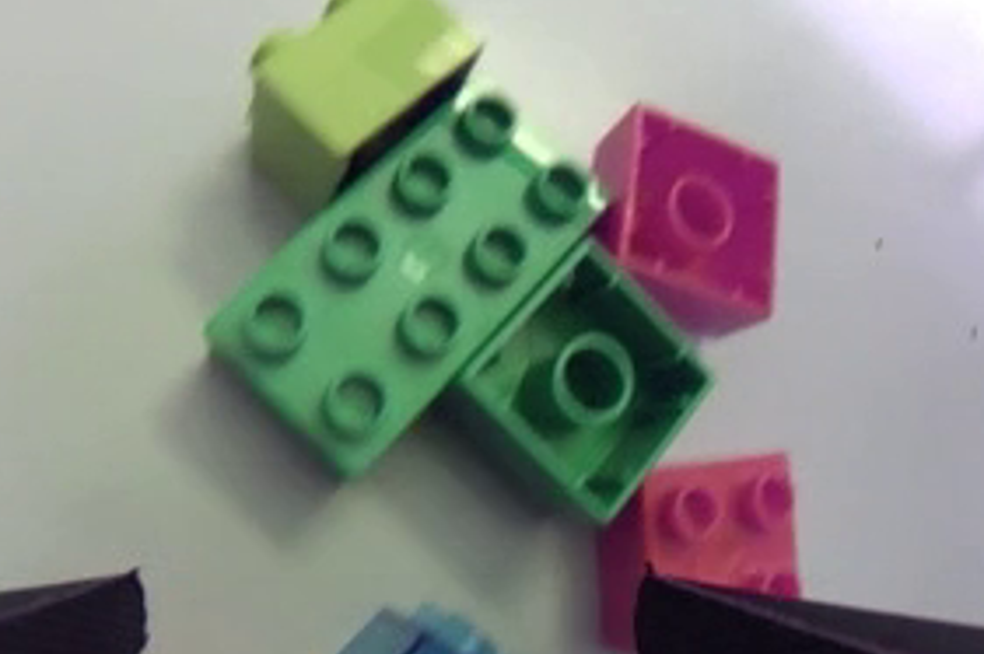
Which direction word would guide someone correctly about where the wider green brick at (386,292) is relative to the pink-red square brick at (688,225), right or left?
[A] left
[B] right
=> [A]
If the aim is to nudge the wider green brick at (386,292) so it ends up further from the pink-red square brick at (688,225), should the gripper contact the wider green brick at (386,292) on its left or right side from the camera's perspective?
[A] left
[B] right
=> [B]
